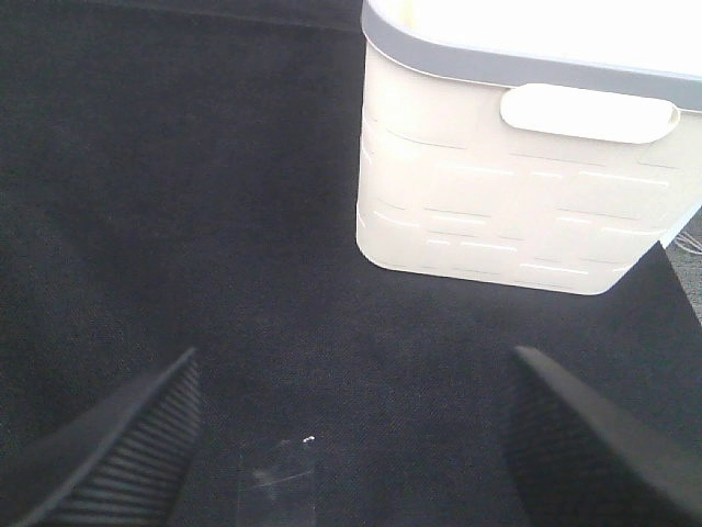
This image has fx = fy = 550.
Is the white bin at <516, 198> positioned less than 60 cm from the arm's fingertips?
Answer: Yes
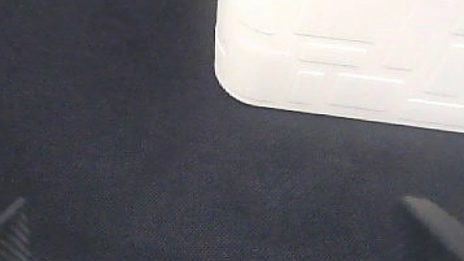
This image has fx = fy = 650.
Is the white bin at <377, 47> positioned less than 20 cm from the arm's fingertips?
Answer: No
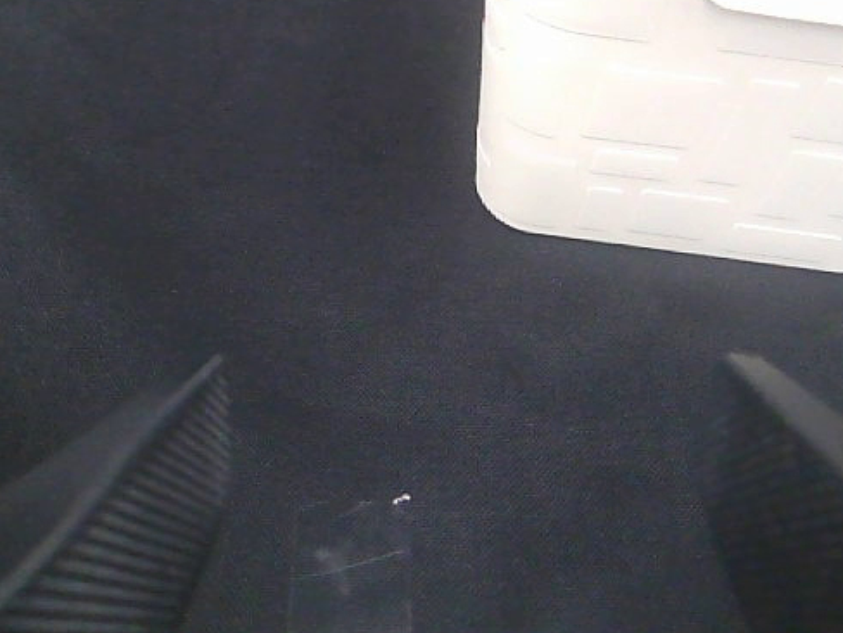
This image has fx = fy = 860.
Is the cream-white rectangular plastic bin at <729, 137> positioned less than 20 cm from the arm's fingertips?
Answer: No
